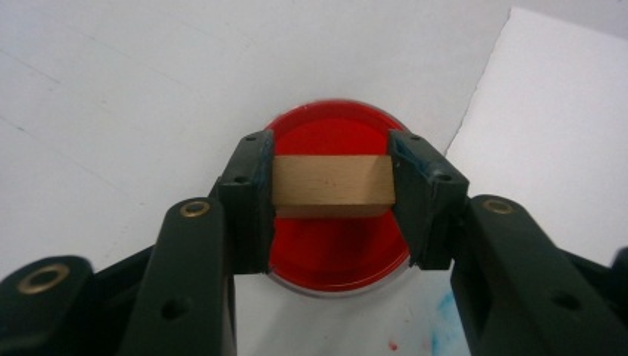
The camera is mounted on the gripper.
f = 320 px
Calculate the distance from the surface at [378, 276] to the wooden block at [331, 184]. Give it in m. The distance is about 0.043 metres.
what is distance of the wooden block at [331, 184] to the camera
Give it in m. Estimated at 0.095 metres.
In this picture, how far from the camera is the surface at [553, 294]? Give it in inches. About 1.9 inches from the camera.
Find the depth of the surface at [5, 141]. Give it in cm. That's 16.4 centimetres.
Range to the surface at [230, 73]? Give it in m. Maybe 0.159 metres.
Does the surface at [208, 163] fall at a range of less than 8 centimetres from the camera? No.
